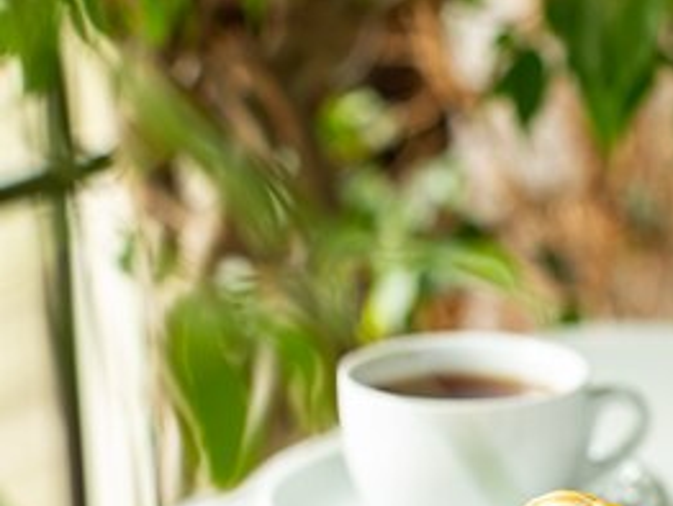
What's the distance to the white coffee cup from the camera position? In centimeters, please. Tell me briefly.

About 101cm.

